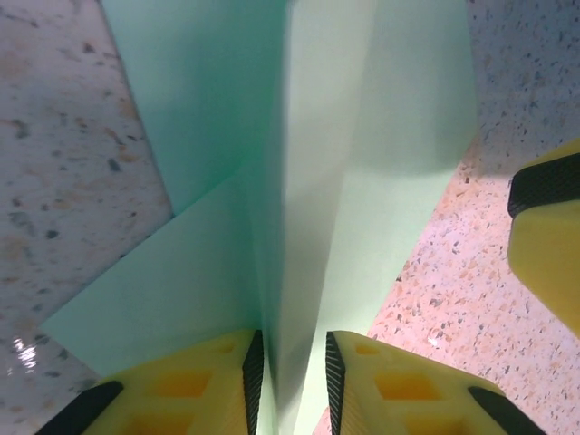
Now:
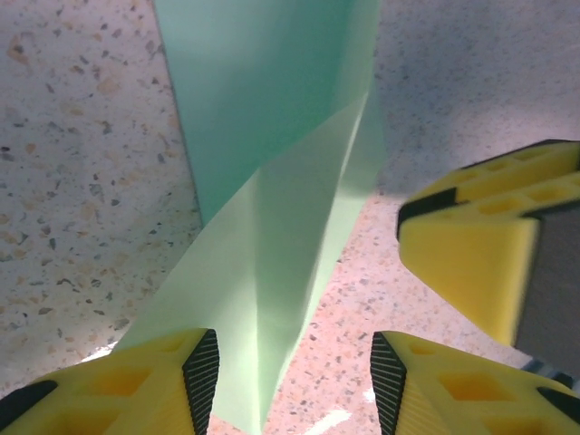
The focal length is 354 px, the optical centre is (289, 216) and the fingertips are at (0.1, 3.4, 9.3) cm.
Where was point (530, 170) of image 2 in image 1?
out of view
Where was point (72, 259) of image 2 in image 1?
[0, 314]
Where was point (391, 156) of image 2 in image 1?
[487, 123]
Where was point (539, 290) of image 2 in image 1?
out of view
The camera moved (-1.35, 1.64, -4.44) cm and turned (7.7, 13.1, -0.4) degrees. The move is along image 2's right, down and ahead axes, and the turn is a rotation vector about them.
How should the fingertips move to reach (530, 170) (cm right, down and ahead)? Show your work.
Match in image 1: out of view, so can't triangulate
Estimated depth ~ 11.8 cm
Right of the camera = (x - centre x) * depth / focal length = (530 - 289) * 11.8 / 354 = 8.0 cm
Down from the camera = (y - centre y) * depth / focal length = (170 - 216) * 11.8 / 354 = -1.5 cm
From the fingertips = (right, down, depth) - fingertips = (8.0, -1.5, 11.8) - (0.1, 3.4, 9.3) = (7.9, -4.9, 2.5) cm
Would the fingertips close on that exact spot? no
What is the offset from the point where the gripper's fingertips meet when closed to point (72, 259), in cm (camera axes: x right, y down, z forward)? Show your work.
Match in image 1: (0, 314)
Lens distortion: small
With the camera's turn undone = (0, 314) rotated by (-7.7, -13.1, 0.4) degrees = (-196, 401)
Parallax in x = -196 - 72 = -268 px
Pixels from centre = -196 - 289 = -485 px
Depth = (focal length * move right - pixels from centre * move ahead) / parallax = (354 * (-1.35) - (-485) * (-4.44)) / (-268) = (-477.9 - 2153.4) / (-268) = -2631.3 / (-268) = 9.8 cm
Right of the camera = (x - centre x) * depth / focal length = (72 - 289) * 9.8 / 354 = -6.0 cm
Down from the camera = (y - centre y) * depth / focal length = (259 - 216) * 9.8 / 354 = 1.2 cm
From the fingertips = (right, down, depth) - fingertips = (-6.0, 1.2, 9.8) - (0.1, 3.4, 9.3) = (-6.1, -2.2, 0.5) cm
Would the fingertips close on that exact spot? no
